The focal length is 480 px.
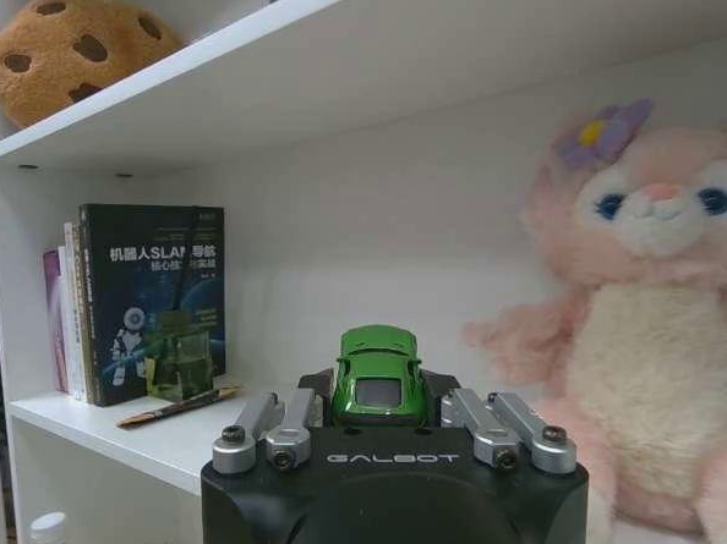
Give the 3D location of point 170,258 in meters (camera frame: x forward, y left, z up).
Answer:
(0.659, 0.267, 0.018)

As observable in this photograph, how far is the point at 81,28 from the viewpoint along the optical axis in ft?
1.985

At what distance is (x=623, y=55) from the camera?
0.382 m

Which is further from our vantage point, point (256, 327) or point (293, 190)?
point (256, 327)

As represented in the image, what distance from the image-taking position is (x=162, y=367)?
0.615 meters

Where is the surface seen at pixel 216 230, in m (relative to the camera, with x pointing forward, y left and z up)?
(0.702, 0.217, 0.061)

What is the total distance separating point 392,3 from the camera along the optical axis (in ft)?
0.928

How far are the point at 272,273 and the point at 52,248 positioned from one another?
33.4 cm

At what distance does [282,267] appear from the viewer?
2.129 feet

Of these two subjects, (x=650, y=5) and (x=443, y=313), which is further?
(x=443, y=313)

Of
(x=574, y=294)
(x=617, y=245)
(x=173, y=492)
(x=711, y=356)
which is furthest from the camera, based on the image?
(x=173, y=492)

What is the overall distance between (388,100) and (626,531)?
1.275ft

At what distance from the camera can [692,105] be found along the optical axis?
0.373 meters

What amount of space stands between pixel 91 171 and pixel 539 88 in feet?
2.113

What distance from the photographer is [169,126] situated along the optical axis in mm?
507

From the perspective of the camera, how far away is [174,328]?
60.8 centimetres

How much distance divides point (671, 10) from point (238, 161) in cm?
52.8
